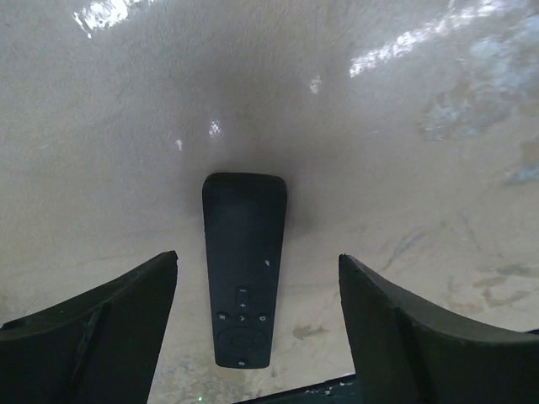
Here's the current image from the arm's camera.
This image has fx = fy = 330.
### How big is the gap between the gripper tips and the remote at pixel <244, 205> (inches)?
1.0 inches.

